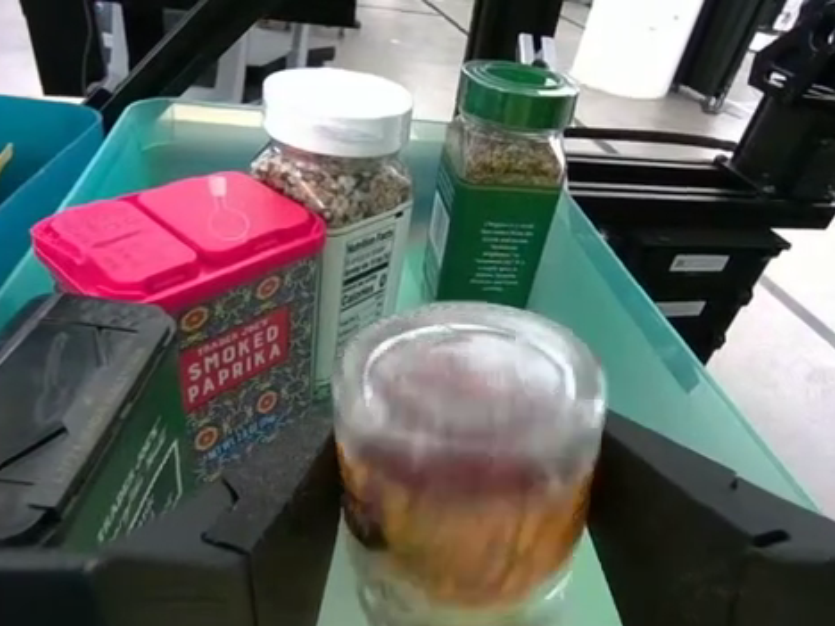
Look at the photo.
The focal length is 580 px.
> What is the separation between the fingertips and the white-capped spice jar at (334,179)? Say it as you would aloud.
nine centimetres
> If the gripper were to line up with the teal bin at (616,311), would it shift left or right?
right
> What left-right and up-down translation of the end effector aligns it with the green-capped herb jar at (507,179), leaving depth alone? Say it as you would aloud.
right: three centimetres; up: three centimetres
> Which way, and how far, should the hand shift sideways to be centered on the pink-lidded smoked paprika tin at (197,295)? Say it as you would aloud.
left: six centimetres
